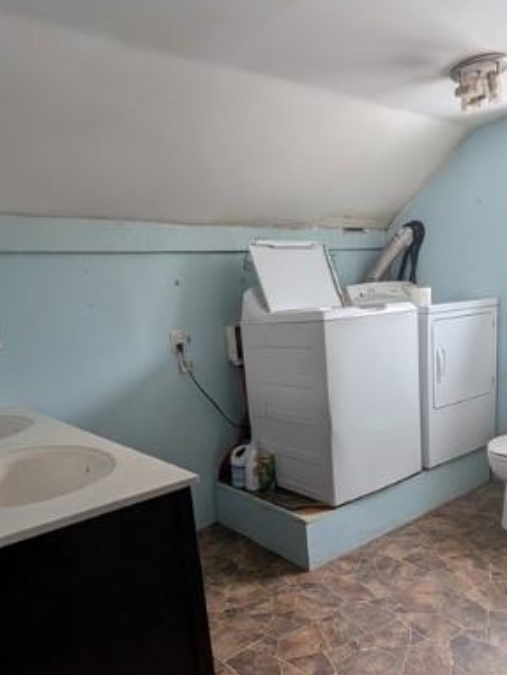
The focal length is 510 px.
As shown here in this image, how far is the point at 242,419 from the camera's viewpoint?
2.93m

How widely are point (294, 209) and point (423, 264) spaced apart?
3.12ft

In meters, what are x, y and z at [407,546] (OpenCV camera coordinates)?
(0.74, 1.01, 2.28)

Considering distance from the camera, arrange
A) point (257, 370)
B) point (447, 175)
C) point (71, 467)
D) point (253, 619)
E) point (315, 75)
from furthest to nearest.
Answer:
point (447, 175) → point (257, 370) → point (315, 75) → point (253, 619) → point (71, 467)

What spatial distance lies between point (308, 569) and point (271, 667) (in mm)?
608

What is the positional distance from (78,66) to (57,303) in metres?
0.95

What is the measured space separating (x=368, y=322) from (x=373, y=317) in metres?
0.04

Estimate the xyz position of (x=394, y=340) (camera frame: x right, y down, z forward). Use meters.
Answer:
(0.70, 0.04, 2.49)

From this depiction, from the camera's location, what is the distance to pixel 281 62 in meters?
2.07

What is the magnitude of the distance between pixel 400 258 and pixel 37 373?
2.31m

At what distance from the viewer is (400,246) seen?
3.31m

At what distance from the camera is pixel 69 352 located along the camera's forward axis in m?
2.41

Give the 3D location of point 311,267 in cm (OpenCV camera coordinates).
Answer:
(33, -35, 288)

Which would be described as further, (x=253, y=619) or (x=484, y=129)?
(x=484, y=129)

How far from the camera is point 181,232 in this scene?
2713 mm

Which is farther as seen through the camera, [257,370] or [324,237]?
[324,237]

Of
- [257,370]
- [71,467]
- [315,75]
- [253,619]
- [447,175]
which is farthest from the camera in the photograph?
[447,175]

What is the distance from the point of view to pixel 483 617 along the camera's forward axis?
1717mm

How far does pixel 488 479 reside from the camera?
9.63 ft

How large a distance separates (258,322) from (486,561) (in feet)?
5.02

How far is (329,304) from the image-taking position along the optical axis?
2819 mm

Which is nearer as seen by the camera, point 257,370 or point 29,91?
point 29,91

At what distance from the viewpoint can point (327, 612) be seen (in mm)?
1845
